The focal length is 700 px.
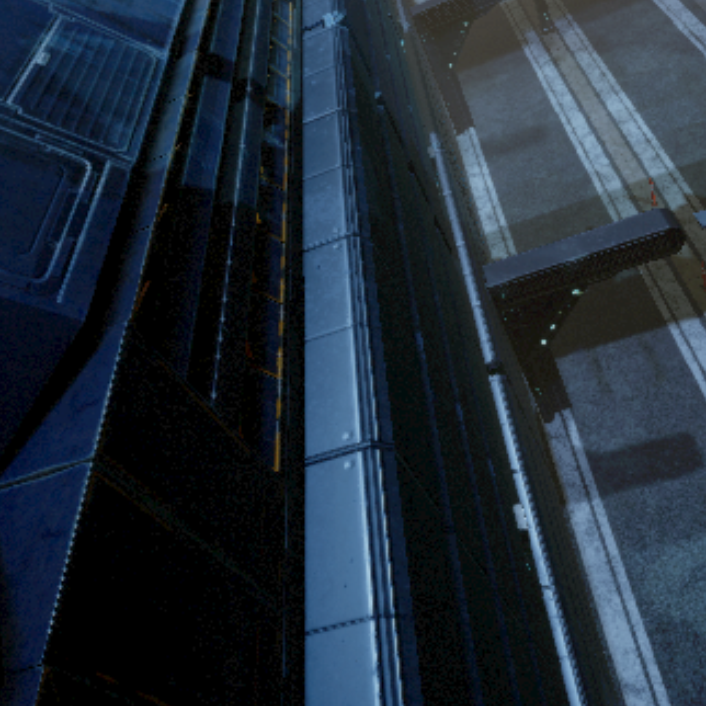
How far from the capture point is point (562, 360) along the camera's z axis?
56.8 ft

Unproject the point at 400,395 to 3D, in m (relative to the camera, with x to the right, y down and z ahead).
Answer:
(0.26, 0.20, 3.84)

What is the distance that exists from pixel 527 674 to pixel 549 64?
24.3 m

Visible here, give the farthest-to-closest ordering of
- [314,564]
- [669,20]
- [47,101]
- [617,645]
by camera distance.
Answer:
[669,20]
[617,645]
[314,564]
[47,101]

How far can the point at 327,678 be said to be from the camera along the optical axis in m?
2.86

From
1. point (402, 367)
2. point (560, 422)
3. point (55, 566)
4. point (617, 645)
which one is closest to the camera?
point (55, 566)

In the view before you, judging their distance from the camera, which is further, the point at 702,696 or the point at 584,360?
the point at 584,360

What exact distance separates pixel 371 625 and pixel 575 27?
27.6 metres

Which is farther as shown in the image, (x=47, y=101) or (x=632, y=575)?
(x=632, y=575)

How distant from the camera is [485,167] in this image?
22.6 meters

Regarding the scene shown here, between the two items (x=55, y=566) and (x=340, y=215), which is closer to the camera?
(x=55, y=566)

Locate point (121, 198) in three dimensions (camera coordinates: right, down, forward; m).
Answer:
(-0.90, -0.62, 2.71)

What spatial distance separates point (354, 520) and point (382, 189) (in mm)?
2936

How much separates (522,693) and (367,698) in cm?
216

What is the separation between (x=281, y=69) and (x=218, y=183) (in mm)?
2075

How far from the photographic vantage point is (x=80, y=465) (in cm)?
205

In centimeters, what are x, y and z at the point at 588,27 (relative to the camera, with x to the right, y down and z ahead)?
(905, -1250, 2493)

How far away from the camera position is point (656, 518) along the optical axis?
569 inches

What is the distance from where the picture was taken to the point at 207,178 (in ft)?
11.1

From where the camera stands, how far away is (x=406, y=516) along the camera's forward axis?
3.27 metres

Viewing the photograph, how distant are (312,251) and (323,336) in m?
0.73

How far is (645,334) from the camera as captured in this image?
660 inches

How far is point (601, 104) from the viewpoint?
872 inches
